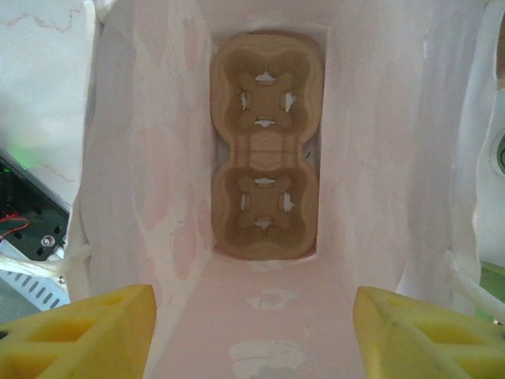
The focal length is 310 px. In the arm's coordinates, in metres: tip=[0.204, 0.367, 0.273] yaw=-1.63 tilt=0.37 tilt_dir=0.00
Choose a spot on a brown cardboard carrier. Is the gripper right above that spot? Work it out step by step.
Brown cardboard carrier: pixel (267, 150)
Where the gripper would land: (259, 198)
Gap right in the image: about 0.007 m
Gap up in the image: about 0.052 m
Image right, in the arm's axes = (cos(yaw), sin(yaw)) = (cos(-1.63), sin(-1.63)) = (-0.059, -0.998)
Image up, in the arm's axes = (-sin(yaw), cos(yaw)) = (0.998, -0.059)
Move = gap right * image right + gap up * image up = 0.007 * (-0.059, -0.998) + 0.052 * (0.998, -0.059) = (0.051, -0.010) m
New position = tip + move = (0.204, 0.367) + (0.051, -0.010) = (0.255, 0.357) m
Length of the move = sqrt(0.051^2 + (-0.010)^2) = 0.052 m
Lined up (within 0.02 m)? 0.052 >= 0.02, so no
